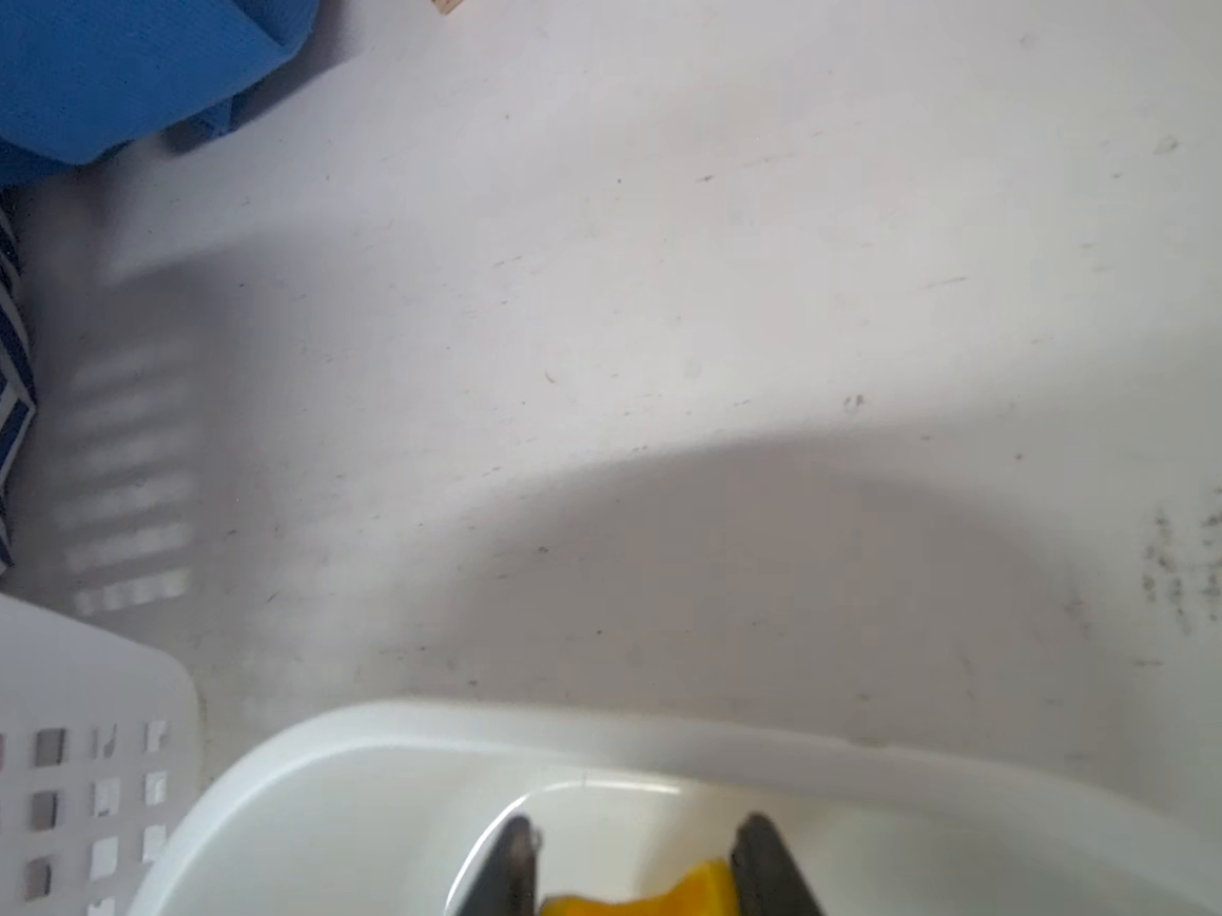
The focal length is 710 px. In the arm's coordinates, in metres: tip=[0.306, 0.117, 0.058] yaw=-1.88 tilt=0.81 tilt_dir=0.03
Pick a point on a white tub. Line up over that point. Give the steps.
White tub: pixel (379, 729)
Where the gripper would land: (710, 797)
Gap right in the image ≈ -0.030 m
Gap up in the image ≈ 0.014 m
Image right, in the arm's axes = (cos(yaw), sin(yaw)) = (cos(-1.88), sin(-1.88)) = (-0.304, -0.953)
Image up, in the arm's axes = (-sin(yaw), cos(yaw)) = (0.953, -0.304)
Move = gap right × image right + gap up × image up = -0.030 × (-0.304, -0.953) + 0.014 × (0.953, -0.304) = (0.022, 0.024) m
Target = tip + move = (0.306, 0.117) + (0.022, 0.024) = (0.328, 0.141) m
Distance to move = √(0.022² + 0.024²) = 0.033 m
Lined up before the move (within 0.02 m)? 0.033 ≥ 0.02, so no
